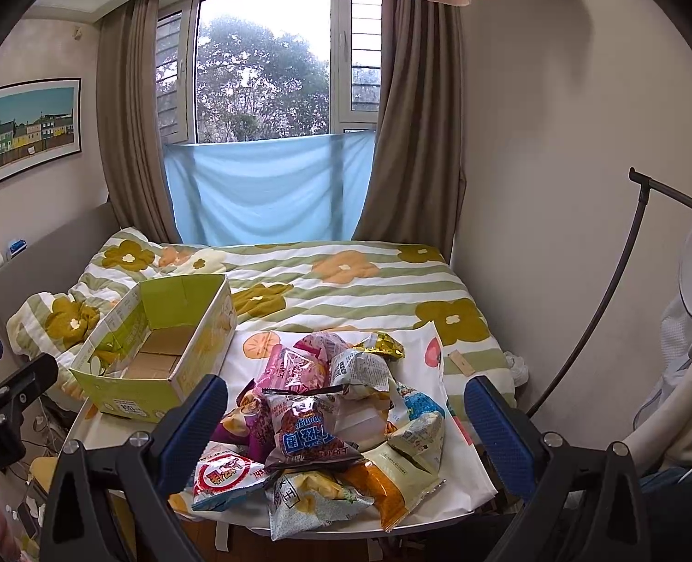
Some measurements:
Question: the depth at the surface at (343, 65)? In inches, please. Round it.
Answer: 51

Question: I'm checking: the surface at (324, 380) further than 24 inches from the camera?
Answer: No

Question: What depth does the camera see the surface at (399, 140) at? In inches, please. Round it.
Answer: 51

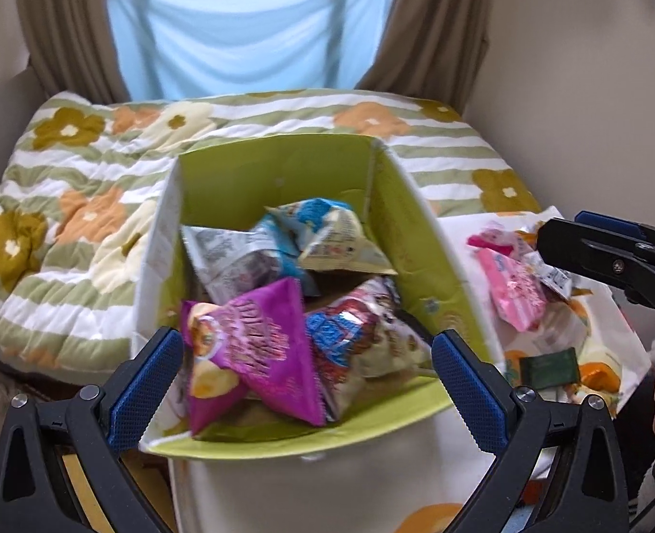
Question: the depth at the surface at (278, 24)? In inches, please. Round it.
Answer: 40

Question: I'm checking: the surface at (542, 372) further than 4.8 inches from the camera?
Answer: Yes

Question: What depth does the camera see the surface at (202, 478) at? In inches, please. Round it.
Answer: 8

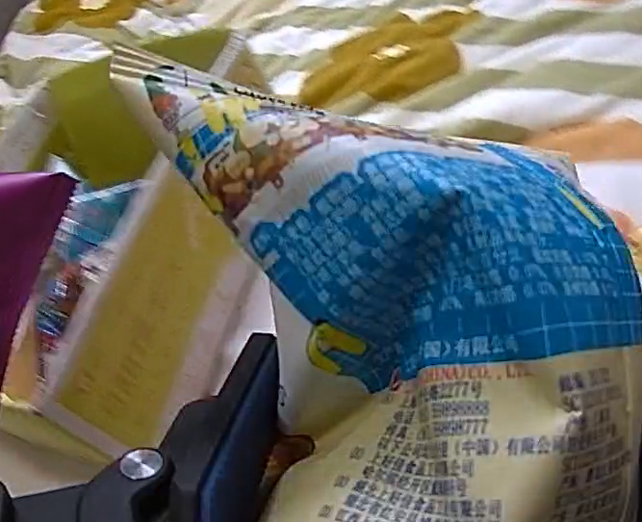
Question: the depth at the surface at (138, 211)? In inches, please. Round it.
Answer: 13

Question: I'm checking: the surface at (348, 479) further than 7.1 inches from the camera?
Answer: No

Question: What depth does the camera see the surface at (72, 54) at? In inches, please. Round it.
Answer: 45

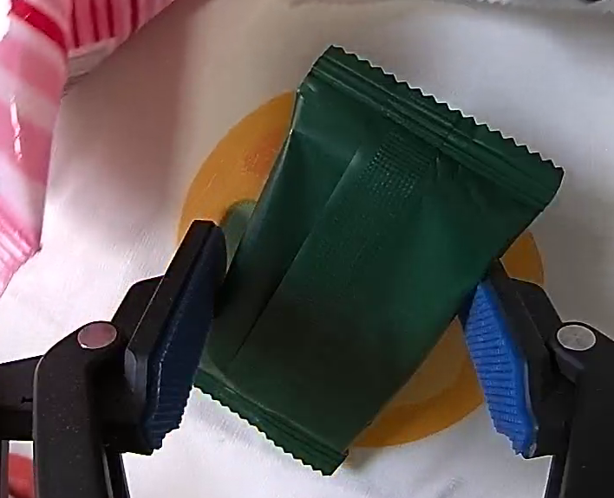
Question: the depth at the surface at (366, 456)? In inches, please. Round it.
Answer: 6

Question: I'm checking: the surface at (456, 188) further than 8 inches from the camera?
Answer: No

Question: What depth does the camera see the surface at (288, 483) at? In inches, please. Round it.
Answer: 6

